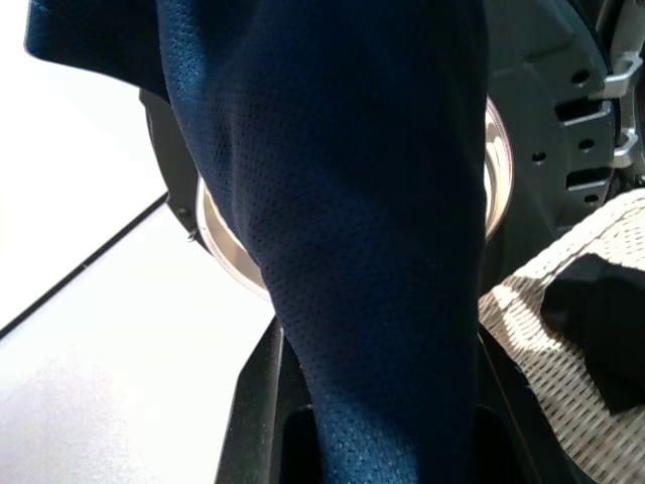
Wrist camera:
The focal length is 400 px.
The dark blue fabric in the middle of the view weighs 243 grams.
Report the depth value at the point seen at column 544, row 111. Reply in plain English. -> In camera coordinates, the point seen at column 544, row 111 has a depth of 11.3 inches.
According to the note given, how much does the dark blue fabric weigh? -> 243 grams
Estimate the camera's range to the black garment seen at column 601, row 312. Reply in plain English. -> The distance between the camera and the black garment seen at column 601, row 312 comes out to 10.6 inches.
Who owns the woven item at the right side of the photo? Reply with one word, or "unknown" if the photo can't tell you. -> Unknown
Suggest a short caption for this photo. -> Dark blue fabric held by a gripper
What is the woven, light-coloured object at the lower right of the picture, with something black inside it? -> A woven basket
